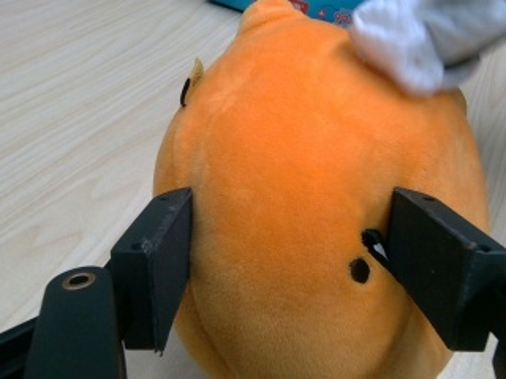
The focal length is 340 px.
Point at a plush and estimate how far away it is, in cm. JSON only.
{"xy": [299, 135], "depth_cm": 8.5}
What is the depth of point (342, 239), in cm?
8.2
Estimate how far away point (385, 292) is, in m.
0.083
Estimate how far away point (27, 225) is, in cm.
17.7
